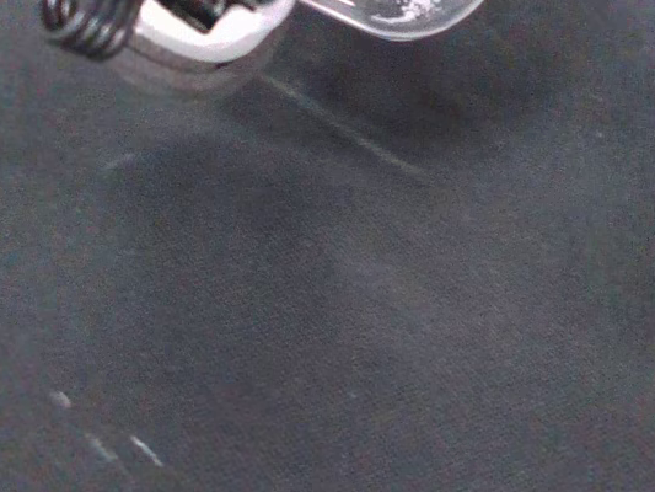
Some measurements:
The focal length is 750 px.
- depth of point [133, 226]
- 13.3 centimeters.
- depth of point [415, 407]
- 12.6 centimeters.
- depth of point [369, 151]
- 14.6 centimeters.
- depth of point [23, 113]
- 14.0 centimeters.
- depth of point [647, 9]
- 17.3 centimeters.
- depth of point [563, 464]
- 12.5 centimeters.
